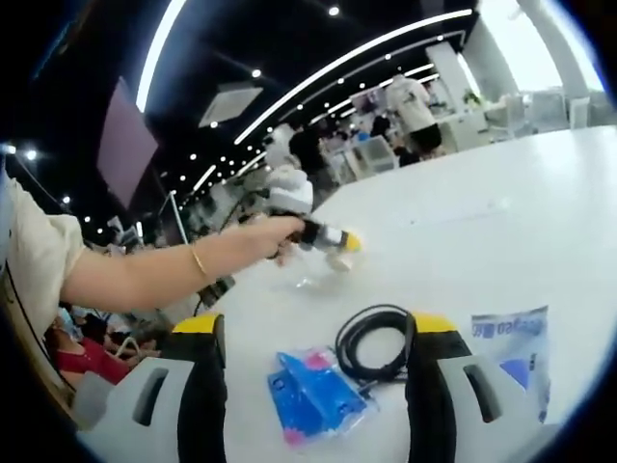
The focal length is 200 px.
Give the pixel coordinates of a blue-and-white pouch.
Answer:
[512, 352]

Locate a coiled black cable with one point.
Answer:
[375,342]

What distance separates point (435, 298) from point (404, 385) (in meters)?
0.128

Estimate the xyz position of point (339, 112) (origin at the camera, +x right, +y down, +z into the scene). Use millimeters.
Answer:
(682, -2964, 4644)

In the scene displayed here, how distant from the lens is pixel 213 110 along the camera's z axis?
8.448 feet

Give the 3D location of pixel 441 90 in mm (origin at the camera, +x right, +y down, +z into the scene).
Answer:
(3168, -3408, 3465)

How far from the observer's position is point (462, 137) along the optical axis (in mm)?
2055

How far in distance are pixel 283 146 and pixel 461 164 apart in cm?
340.1

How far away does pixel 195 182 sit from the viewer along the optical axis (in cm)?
424.9

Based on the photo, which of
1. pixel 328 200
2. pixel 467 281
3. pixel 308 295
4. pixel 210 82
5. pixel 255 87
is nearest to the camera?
pixel 467 281

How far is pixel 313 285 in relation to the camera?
1.374 feet

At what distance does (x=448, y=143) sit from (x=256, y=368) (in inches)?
122.60

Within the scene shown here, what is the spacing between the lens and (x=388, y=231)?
461mm

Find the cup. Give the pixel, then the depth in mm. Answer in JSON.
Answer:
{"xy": [338, 259], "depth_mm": 366}

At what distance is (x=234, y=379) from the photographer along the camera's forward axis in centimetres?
24.8

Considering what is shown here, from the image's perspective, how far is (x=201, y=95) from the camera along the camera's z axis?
2.386m

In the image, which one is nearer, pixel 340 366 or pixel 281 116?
pixel 340 366

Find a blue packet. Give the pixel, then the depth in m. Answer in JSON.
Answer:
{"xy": [313, 394], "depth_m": 0.161}

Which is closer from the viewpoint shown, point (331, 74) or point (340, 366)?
point (340, 366)

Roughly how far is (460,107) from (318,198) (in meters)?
4.240
